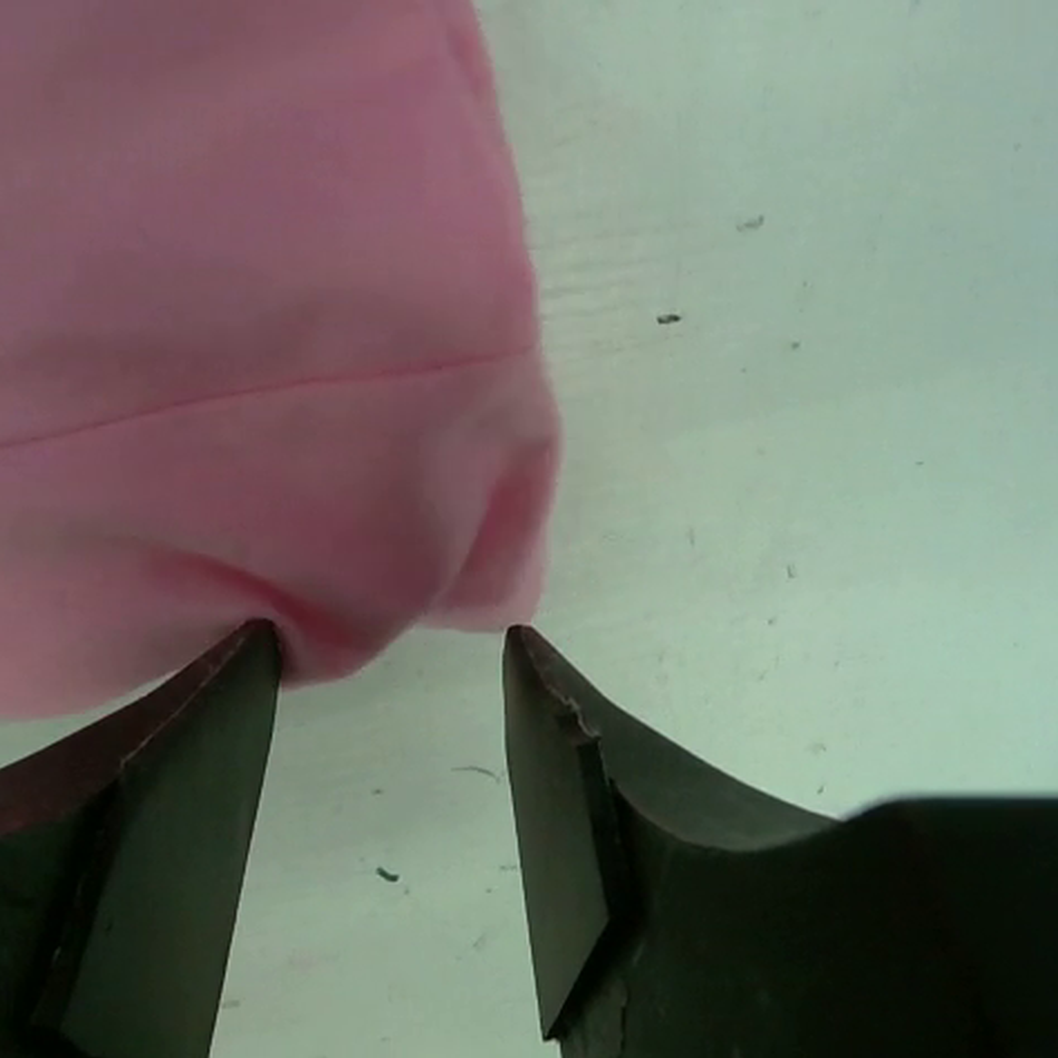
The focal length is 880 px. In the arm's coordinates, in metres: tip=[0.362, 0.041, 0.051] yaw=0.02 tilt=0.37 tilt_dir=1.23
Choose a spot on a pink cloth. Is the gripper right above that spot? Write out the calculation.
Pink cloth: pixel (123, 324)
Spot straight below the gripper: (372, 549)
Gap right in the picture ≈ -0.041 m
Gap up in the picture ≈ 0.048 m
Picture right, in the arm's axes = (cos(yaw), sin(yaw)) = (cos(0.02), sin(0.02)) = (1.000, 0.020)
Picture up, in the arm's axes = (-sin(yaw), cos(yaw)) = (-0.020, 1.000)
Move = gap right × picture right + gap up × picture up = -0.041 × (1.000, 0.020) + 0.048 × (-0.020, 1.000) = (-0.042, 0.047) m
Target = tip + move = (0.362, 0.041) + (-0.042, 0.047) = (0.320, 0.088) m
Length of the move = √((-0.042)² + 0.047²) = 0.063 m
Lined up (within 0.02 m)? 0.063 ≥ 0.02, so no
